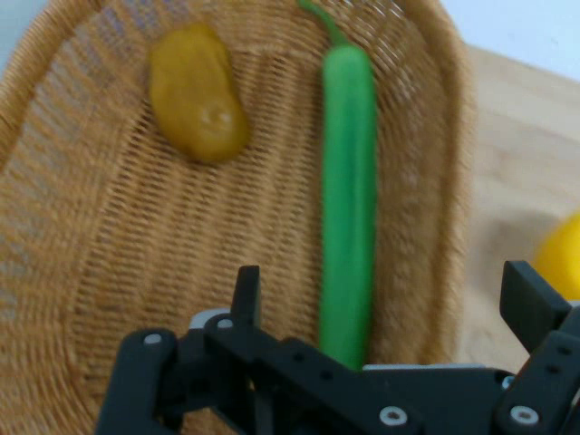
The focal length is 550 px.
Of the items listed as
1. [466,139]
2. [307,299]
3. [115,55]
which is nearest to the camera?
[466,139]

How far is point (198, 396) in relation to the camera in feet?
0.441

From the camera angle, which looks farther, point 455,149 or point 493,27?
point 493,27

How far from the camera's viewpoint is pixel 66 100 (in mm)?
349

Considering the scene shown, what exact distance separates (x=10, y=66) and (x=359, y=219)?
8.51 inches

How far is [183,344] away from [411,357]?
0.500 ft

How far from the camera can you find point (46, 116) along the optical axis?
0.338 m

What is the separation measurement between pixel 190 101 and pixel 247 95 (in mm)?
68

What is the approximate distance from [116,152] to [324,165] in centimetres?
14.1

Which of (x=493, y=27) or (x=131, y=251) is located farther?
(x=493, y=27)

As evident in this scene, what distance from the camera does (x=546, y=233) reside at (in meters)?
0.335

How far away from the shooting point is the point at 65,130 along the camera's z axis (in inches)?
13.76

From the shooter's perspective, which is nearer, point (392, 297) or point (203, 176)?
point (392, 297)

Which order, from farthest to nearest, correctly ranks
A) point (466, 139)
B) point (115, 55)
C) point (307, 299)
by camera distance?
point (115, 55) → point (307, 299) → point (466, 139)

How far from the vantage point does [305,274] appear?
1.076 feet

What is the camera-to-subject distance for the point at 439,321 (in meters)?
0.247

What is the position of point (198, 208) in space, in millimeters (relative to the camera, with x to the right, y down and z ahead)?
(-59, -5, 349)

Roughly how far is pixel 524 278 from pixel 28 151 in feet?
0.930

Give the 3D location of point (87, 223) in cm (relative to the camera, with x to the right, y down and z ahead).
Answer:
(-12.7, 0.4, 34.4)

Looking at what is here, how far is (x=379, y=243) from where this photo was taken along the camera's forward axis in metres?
0.321

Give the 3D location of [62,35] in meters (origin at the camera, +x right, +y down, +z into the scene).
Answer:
(-0.140, -0.111, 0.340)

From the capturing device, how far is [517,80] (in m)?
0.382

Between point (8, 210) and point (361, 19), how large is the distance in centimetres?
24.8
